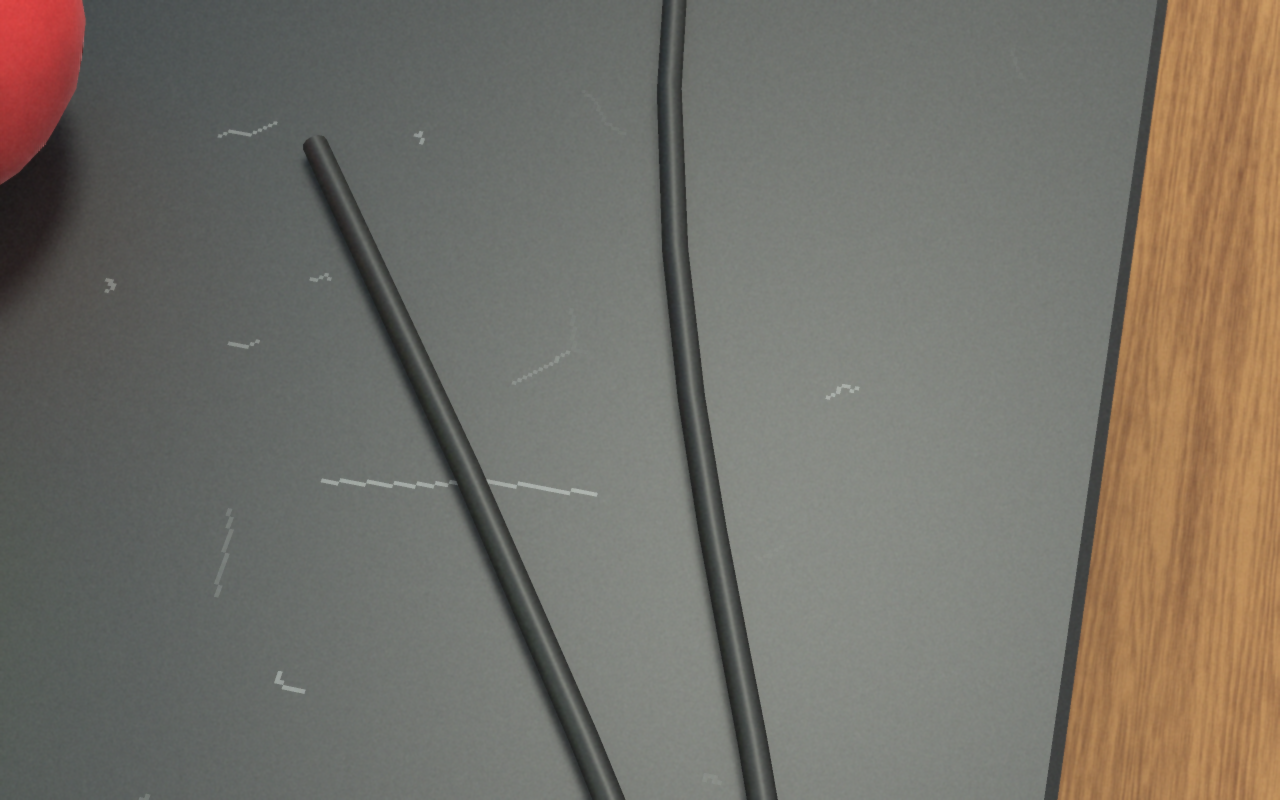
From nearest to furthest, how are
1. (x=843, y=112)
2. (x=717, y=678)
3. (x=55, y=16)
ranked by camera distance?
(x=717, y=678) → (x=55, y=16) → (x=843, y=112)

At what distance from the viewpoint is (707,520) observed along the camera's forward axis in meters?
0.340

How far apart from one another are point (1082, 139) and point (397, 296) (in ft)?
0.375

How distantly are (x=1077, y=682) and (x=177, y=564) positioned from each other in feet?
2.706

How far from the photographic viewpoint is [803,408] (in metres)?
0.355

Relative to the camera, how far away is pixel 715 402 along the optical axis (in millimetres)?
356

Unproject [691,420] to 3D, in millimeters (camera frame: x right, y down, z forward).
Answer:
(8, 3, 349)

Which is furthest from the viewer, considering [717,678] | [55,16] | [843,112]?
[843,112]

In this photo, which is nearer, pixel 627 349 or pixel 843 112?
pixel 627 349

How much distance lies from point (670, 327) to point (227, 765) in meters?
0.094

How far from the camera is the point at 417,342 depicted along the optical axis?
357 millimetres

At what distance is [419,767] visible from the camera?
12.70 inches

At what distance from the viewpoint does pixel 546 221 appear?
0.375 meters

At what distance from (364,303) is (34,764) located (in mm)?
87

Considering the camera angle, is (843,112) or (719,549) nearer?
(719,549)

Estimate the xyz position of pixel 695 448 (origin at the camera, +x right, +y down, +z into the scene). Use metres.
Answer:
(0.008, 0.007, 0.346)

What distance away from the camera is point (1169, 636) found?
112.4cm

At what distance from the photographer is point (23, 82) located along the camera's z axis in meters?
0.347

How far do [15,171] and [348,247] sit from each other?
52mm

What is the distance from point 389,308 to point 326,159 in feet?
0.103

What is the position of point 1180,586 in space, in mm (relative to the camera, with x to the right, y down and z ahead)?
(261, 90, 1139)

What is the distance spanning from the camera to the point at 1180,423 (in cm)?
119.1
